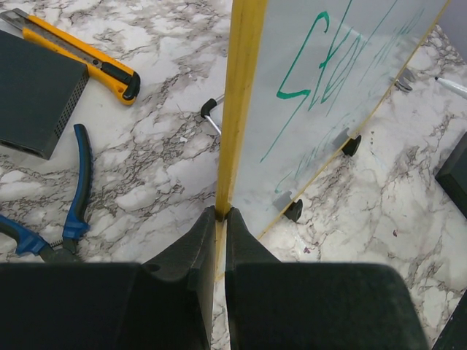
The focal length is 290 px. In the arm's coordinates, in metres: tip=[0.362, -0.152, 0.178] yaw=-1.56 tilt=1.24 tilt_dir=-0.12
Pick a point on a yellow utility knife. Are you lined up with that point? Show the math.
Yellow utility knife: at (115, 76)
Going straight down, the gripper lands at: (222, 214)
Error right in the picture ≈ -0.076 m
Error up in the picture ≈ 0.169 m
Picture right, in the arm's axes = (cos(yaw), sin(yaw)) = (cos(-1.56), sin(-1.56)) = (0.011, -1.000)
Picture up, in the arm's axes = (-sin(yaw), cos(yaw)) = (1.000, 0.011)
Move = error right * picture right + error up * picture up = -0.076 * (0.011, -1.000) + 0.169 * (1.000, 0.011) = (0.168, 0.078) m
Goal = tip + move = (0.362, -0.152) + (0.168, 0.078) = (0.530, -0.074) m
Length of the move = sqrt(0.168^2 + 0.078^2) = 0.185 m
Lined up (within 0.02 m)? 0.185 >= 0.02, so no
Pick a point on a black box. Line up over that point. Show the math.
Black box: at (42, 85)
Going straight down, the gripper lands at: (222, 214)
Error right in the picture ≈ -0.137 m
Error up in the picture ≈ 0.139 m
Picture right, in the arm's axes = (cos(yaw), sin(yaw)) = (cos(-1.56), sin(-1.56)) = (0.011, -1.000)
Picture up, in the arm's axes = (-sin(yaw), cos(yaw)) = (1.000, 0.011)
Move = error right * picture right + error up * picture up = -0.137 * (0.011, -1.000) + 0.139 * (1.000, 0.011) = (0.137, 0.139) m
Goal = tip + move = (0.362, -0.152) + (0.137, 0.139) = (0.499, -0.013) m
Length of the move = sqrt(0.137^2 + 0.139^2) = 0.195 m
Already lined up (within 0.02 m)? 0.195 >= 0.02, so no
